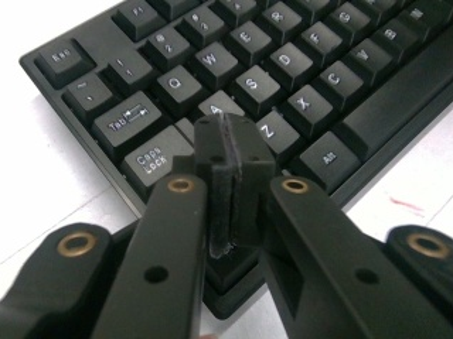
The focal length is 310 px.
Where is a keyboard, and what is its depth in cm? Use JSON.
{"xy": [341, 72], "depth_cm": 12.2}
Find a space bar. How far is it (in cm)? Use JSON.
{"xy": [384, 113], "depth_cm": 11.7}
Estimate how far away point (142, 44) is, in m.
0.13
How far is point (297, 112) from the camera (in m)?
0.11
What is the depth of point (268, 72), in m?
0.12
